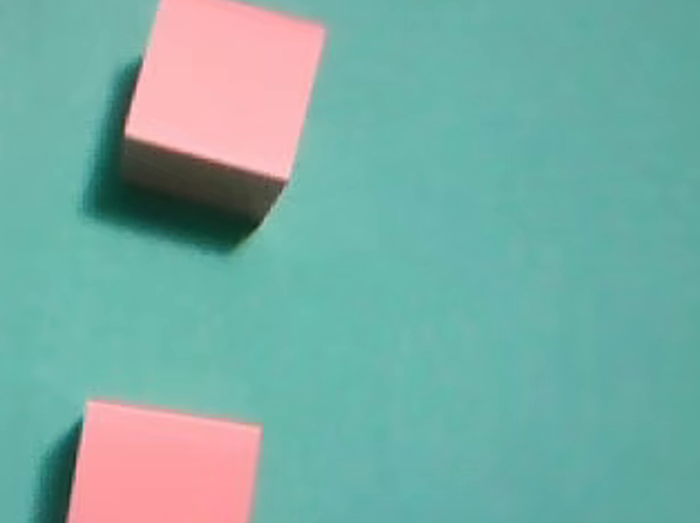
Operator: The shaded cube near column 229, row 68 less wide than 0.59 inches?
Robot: No.
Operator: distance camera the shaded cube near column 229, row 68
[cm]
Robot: 19.8
